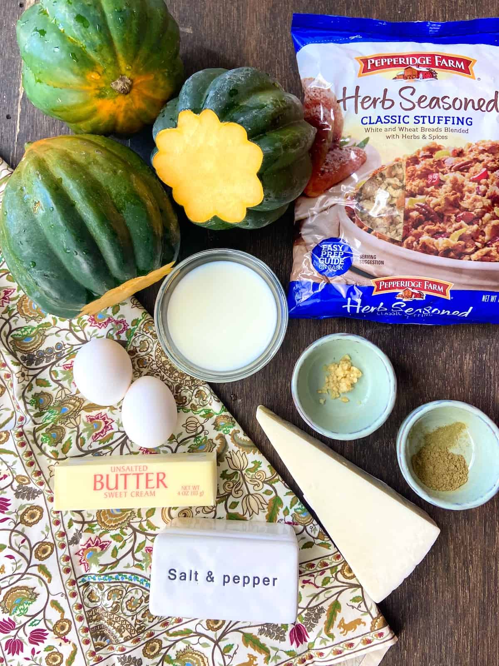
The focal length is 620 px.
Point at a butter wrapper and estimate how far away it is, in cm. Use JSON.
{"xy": [136, 481], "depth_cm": 45.8}
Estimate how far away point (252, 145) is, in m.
0.394
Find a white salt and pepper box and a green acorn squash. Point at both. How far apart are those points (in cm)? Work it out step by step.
White salt and pepper box: at (225, 571), depth ≈ 45.0 cm
Green acorn squash: at (233, 148), depth ≈ 39.6 cm
Gap across the image ≈ 28.9 cm
Depth gap = 45.0 - 39.6 = 5.4 cm
Total distance = √(gap across the image² + depth gap²) = √(28.9² + 5.4²) = 29.4 cm
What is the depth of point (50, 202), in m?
0.379
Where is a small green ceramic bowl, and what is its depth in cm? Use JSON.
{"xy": [359, 398], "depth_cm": 48.2}
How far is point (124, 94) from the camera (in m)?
0.408
